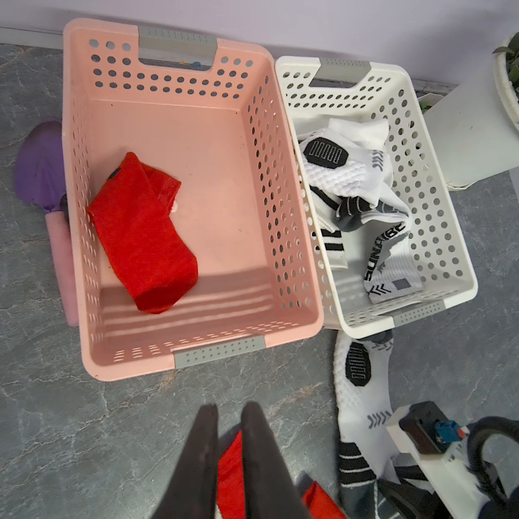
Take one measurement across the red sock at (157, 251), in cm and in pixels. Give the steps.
Physical span: about 14.2 cm
Edge pixels: (119, 167), (179, 298)
Span in pixels = sqrt((179 - 119)^2 + (298 - 167)^2) = 144 px
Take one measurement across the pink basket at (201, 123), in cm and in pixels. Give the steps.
Physical span: about 29.9 cm
Edge pixels: (175, 33), (204, 361)
Span in pixels = sqrt((204 - 175)^2 + (361 - 33)^2) = 329 px
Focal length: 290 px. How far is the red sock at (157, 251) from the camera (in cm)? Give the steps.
Depth = focal length * physical span / span in pixels = 290 * 14.2 / 144 = 28.6 cm
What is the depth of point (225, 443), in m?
0.308
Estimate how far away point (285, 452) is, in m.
0.324
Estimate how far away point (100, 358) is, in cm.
23.3
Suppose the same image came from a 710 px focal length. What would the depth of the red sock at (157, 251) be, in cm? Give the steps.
Depth = focal length * physical span / span in pixels = 710 * 14.2 / 144 = 70.0 cm
